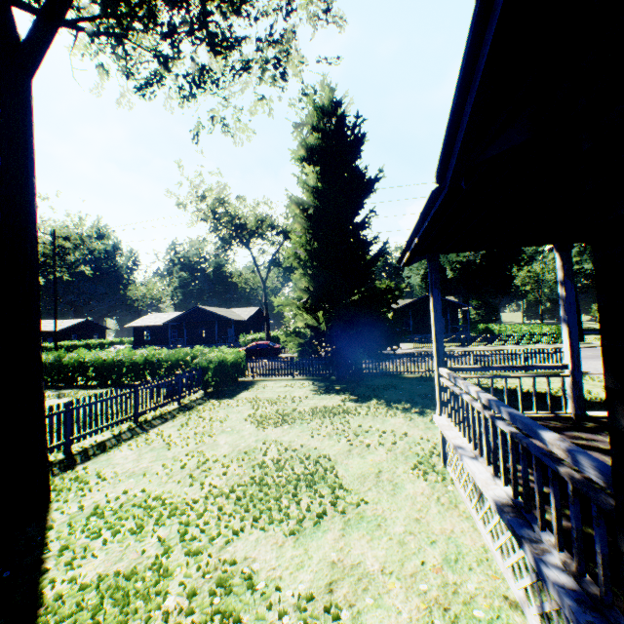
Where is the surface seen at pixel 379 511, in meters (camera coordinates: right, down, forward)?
(1.11, 3.25, 5.09)

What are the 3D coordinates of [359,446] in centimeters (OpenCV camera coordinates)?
(119, 337, 784)

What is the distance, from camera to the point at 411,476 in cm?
618

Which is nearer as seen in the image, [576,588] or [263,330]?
[576,588]

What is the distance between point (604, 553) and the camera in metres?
2.08

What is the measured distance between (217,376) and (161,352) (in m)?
5.54

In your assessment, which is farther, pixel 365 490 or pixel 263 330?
pixel 263 330

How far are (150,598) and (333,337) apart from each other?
12204mm

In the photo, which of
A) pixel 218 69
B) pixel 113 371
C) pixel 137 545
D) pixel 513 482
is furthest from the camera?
pixel 113 371

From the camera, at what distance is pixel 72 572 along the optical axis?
13.2ft

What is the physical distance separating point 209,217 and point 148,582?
40294 millimetres

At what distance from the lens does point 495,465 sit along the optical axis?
386 cm

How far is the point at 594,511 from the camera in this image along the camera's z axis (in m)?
2.11

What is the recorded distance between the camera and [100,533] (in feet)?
15.7

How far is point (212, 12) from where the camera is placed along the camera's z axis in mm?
6227

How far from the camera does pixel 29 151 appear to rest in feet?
20.0

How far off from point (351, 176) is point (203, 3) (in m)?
10.0

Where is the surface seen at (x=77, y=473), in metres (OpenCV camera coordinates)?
(-5.26, 3.62, 7.00)

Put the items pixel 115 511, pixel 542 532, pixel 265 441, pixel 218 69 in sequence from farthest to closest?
pixel 218 69, pixel 265 441, pixel 115 511, pixel 542 532

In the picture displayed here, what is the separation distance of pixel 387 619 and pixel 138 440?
325 inches

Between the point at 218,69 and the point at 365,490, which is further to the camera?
the point at 218,69

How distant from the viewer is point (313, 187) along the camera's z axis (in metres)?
15.7

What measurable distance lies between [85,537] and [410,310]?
42.8 meters
